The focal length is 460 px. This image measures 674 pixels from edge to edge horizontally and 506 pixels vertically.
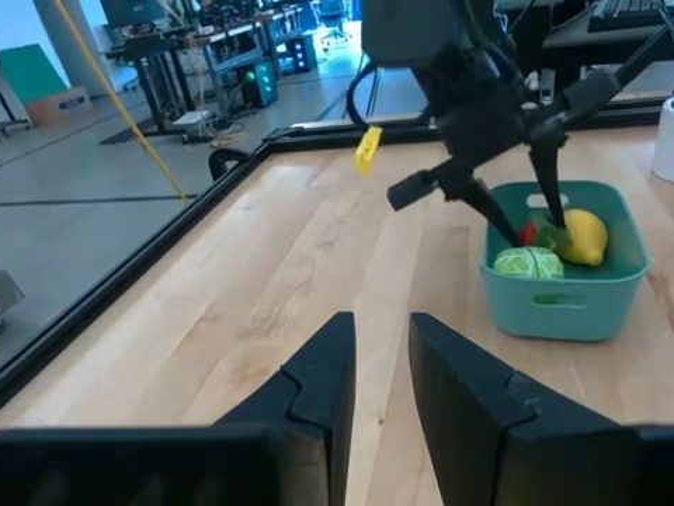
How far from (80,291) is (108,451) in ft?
8.159

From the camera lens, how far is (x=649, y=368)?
0.284 meters

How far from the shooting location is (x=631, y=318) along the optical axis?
324 mm

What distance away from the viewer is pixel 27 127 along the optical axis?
571.7 cm

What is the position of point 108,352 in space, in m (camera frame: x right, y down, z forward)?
(-0.200, 0.087, 0.398)

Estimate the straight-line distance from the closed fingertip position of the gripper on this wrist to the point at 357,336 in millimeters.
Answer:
256

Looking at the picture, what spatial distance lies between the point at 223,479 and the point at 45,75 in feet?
22.469

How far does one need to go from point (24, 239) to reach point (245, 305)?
10.273 ft

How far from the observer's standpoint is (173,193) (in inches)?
125.57

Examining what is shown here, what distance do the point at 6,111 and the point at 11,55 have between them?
64.0 cm

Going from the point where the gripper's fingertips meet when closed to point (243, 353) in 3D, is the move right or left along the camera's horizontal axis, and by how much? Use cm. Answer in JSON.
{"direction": "left", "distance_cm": 8.7}

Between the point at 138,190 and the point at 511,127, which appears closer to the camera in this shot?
the point at 511,127

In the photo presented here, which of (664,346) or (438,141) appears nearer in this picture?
(664,346)

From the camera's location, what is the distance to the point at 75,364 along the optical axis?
0.390 m

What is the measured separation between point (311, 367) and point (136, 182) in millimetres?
3840

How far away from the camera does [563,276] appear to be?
0.372 m

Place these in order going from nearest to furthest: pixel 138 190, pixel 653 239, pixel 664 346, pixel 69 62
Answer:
1. pixel 664 346
2. pixel 653 239
3. pixel 138 190
4. pixel 69 62

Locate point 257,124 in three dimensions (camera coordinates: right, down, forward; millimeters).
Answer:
(-670, -1089, 3875)

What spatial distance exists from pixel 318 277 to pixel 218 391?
153 millimetres

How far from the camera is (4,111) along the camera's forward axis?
17.708 ft

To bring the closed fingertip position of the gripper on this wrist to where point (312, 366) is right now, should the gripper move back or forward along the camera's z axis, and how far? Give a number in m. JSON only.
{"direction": "back", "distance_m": 0.033}

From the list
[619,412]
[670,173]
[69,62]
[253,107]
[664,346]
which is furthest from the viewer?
[69,62]

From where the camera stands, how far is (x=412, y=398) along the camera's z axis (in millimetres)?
299

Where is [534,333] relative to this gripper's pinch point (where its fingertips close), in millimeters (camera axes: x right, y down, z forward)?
(128, 37, 209)

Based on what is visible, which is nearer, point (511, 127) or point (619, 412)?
point (619, 412)

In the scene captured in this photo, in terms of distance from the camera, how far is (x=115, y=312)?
17.73 inches

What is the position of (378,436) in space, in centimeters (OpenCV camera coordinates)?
(2.6, 11.3, 27.8)
